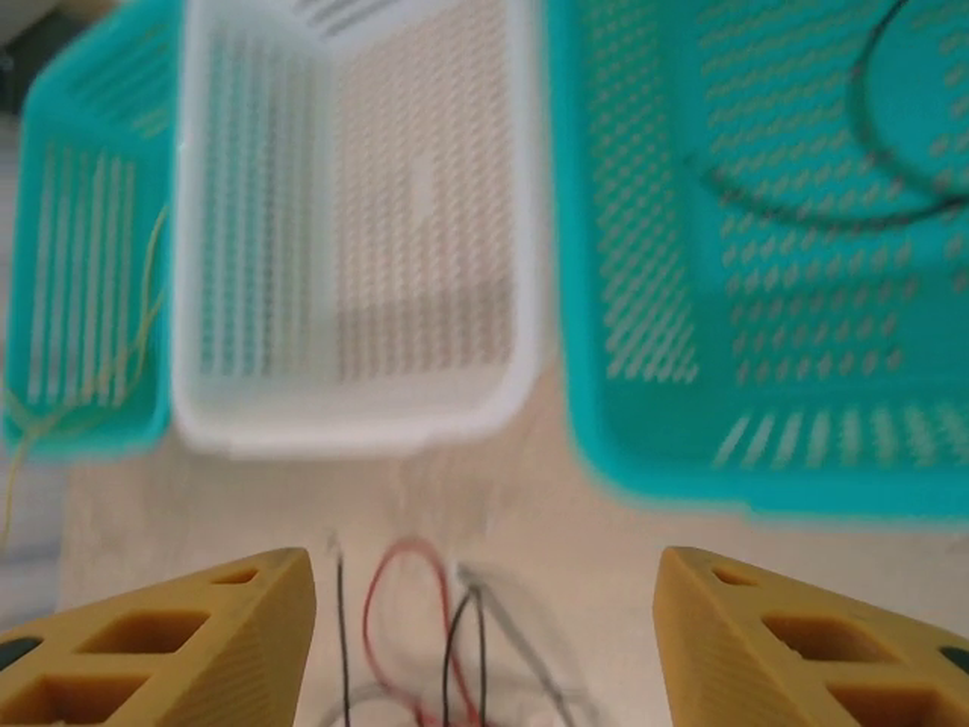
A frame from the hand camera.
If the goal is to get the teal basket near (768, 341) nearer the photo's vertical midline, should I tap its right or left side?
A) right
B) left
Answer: A) right
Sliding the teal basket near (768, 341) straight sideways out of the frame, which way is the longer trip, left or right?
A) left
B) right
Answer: A) left
